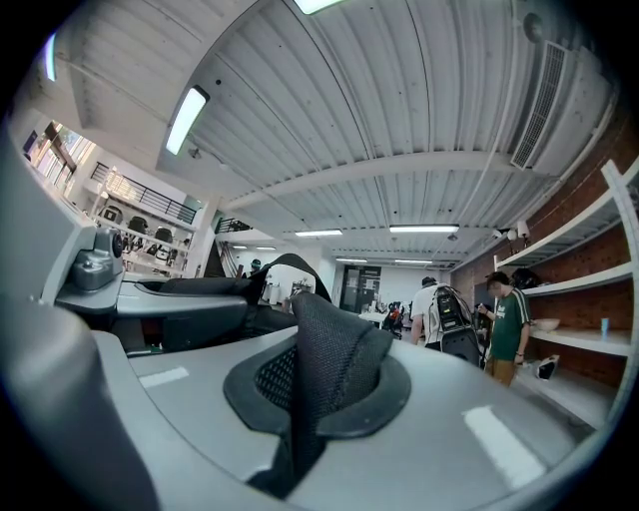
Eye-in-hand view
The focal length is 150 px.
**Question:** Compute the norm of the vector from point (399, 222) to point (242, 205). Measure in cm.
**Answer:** Approximately 363.0 cm.

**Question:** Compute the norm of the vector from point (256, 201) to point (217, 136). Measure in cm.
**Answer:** Approximately 148.3 cm.

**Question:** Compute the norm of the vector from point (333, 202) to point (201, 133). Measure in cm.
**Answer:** Approximately 255.8 cm.

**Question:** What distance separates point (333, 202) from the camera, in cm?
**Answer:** Approximately 293.6 cm.

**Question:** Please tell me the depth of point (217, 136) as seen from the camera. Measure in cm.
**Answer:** I'd estimate 156.9 cm.

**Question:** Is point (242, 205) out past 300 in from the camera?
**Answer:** No.

